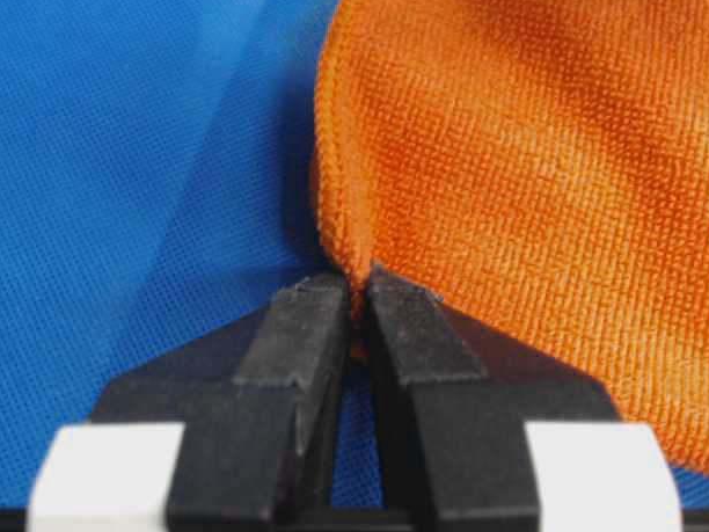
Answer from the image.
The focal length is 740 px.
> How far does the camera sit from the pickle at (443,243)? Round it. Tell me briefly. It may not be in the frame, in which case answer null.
null
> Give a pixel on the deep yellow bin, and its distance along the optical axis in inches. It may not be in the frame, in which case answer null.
null
